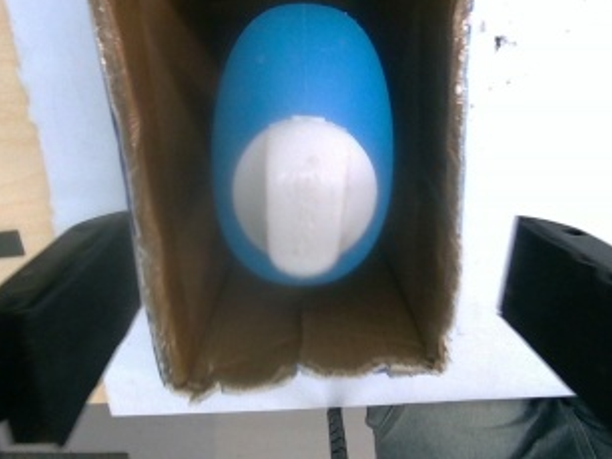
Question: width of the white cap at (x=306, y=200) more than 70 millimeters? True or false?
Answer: False.

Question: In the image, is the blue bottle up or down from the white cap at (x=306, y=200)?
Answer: up

